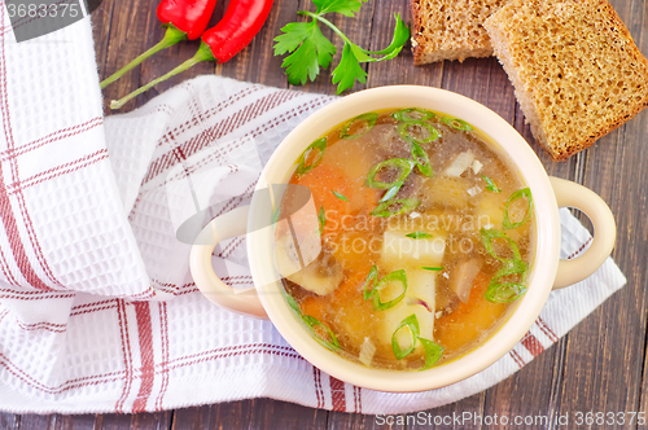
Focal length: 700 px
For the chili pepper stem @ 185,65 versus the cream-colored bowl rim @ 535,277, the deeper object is the chili pepper stem.
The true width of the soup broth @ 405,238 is 11cm.
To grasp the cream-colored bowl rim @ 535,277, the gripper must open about 12cm.
